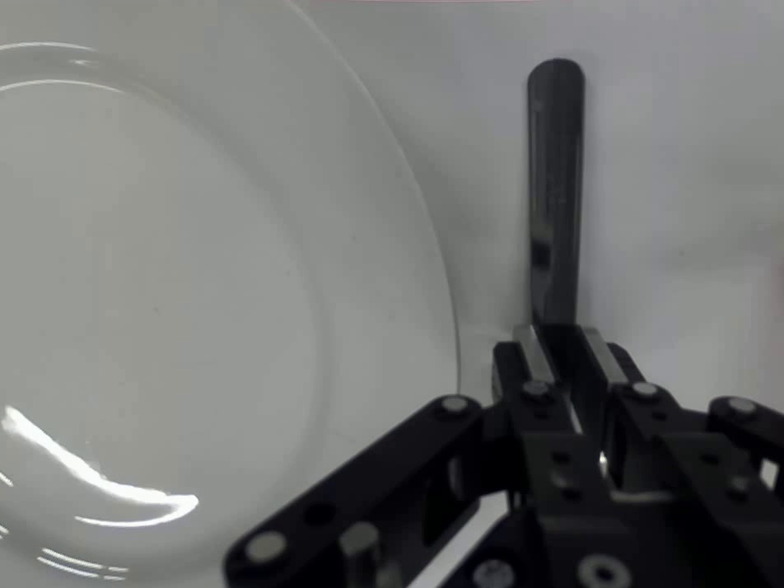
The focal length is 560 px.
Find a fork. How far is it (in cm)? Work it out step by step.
Location: (555, 189)
Endpoints: (555, 58), (555, 324)
Size in the image = 324 - 58 = 266 px
Actual size ≈ 7.6 cm
Depth = focal length · actual size / size in the image = 560 · 7.6 / 266 = 16.0 cm
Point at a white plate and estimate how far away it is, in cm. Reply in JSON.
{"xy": [175, 271], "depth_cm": 18.4}
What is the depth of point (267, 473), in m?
0.193
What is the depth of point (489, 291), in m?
0.174
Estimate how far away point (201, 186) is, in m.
0.177
